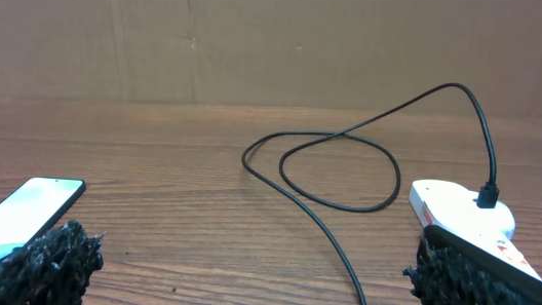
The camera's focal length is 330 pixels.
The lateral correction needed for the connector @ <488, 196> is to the right.
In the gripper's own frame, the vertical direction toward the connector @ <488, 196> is down.
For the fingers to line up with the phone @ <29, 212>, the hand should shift 25.3 cm left.
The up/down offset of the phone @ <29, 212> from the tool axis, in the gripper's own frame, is 17.3 cm down.
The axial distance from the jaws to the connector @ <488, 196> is 16.7 cm.
